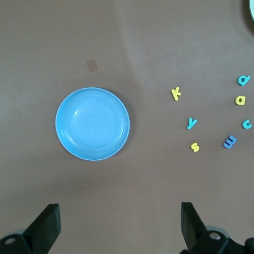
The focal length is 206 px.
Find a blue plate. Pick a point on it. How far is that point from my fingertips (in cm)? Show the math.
Where the fingertips would meet: pixel (121, 206), depth ≈ 16.4 cm
Blue plate: pixel (92, 124), depth ≈ 56.6 cm
Ahead = object depth - fingertip depth = 56.6 - 16.4 = 40.2 cm
Right of the fingertips ≈ -10.6 cm
Down from the fingertips ≈ -7.5 cm
Total distance = sqrt(ahead^2 + right^2 + down^2) = sqrt(40.2^2 + (-10.6)^2 + (-7.5)^2) = 42.2 cm
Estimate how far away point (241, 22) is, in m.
0.54
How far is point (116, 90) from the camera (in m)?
0.56
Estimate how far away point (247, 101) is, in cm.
57.5
